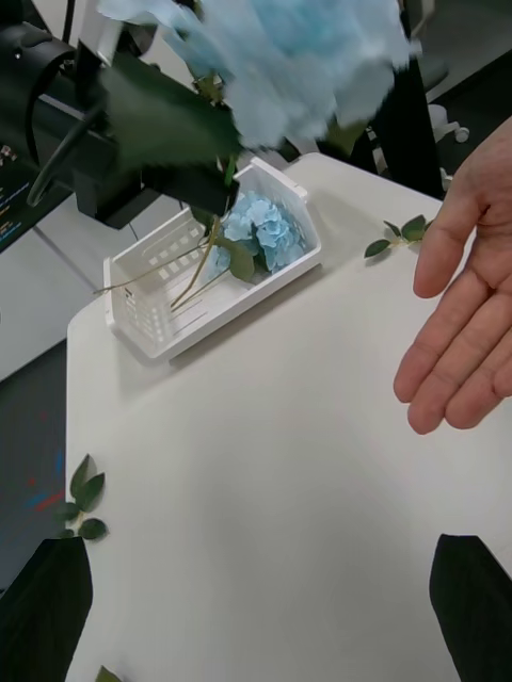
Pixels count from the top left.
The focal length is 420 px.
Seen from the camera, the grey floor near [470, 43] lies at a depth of 2284 mm.
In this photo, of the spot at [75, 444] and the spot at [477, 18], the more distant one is the spot at [477, 18].
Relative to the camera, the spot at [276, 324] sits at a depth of 647 mm.
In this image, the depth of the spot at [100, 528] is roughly 544 mm.
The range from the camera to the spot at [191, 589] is 436 mm.
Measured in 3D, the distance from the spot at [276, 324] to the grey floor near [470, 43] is 2587 mm.
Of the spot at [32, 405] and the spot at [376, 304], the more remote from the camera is the spot at [32, 405].
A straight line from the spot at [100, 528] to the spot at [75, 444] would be 192 mm long.
